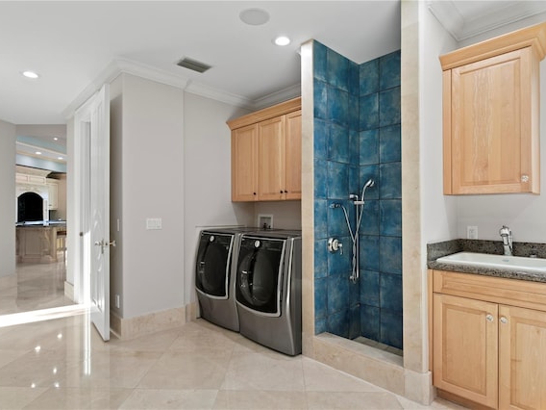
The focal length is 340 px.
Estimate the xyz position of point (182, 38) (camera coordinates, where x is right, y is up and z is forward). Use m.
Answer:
(-0.74, 1.36, 2.77)

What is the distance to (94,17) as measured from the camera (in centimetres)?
245

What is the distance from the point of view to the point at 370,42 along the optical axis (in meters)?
2.78

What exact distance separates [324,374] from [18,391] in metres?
2.12

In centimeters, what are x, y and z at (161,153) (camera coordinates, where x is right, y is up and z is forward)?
(-114, 53, 345)

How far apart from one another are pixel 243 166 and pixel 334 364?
235 centimetres

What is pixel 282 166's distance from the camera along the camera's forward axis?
3524 millimetres

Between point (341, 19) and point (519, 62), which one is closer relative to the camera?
point (519, 62)

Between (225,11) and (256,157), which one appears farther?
(256,157)

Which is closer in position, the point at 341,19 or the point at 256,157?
the point at 341,19

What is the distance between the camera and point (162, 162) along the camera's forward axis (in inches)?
137

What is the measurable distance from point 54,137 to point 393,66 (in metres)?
6.41

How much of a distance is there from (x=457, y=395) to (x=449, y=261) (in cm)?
82

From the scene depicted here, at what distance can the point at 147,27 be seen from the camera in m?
2.59

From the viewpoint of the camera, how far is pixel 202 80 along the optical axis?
364 cm

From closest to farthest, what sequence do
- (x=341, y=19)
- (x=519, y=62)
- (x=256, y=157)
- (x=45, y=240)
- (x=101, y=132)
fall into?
(x=519, y=62)
(x=341, y=19)
(x=101, y=132)
(x=256, y=157)
(x=45, y=240)

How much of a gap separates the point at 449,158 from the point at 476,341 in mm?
1197

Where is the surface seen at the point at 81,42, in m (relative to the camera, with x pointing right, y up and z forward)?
(-1.59, 1.34, 2.81)

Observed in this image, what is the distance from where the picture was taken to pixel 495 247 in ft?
8.02

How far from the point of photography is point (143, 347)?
300 centimetres

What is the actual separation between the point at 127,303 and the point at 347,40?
3074 millimetres

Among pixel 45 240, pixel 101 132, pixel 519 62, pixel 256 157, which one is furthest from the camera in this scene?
pixel 45 240

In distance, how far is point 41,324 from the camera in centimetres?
362
